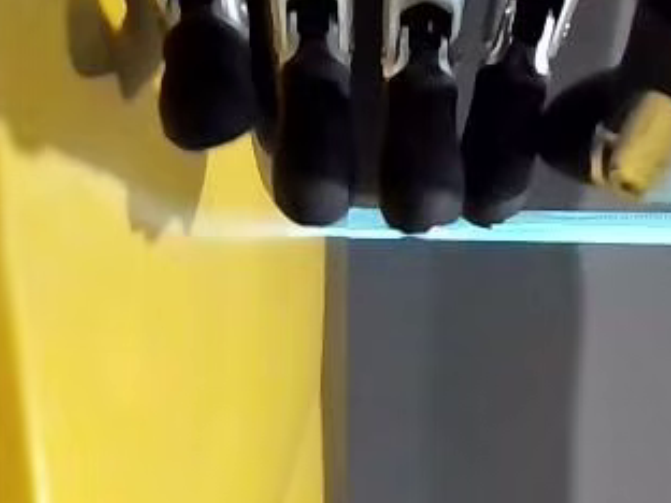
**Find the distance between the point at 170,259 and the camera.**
0.149 m

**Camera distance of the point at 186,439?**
0.174 m

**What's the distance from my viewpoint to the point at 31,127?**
0.090 m

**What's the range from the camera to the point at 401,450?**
0.839 m

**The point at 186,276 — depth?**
0.161 m

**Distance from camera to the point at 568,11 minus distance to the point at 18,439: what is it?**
0.021 m

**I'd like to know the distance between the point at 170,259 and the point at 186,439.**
0.053 m

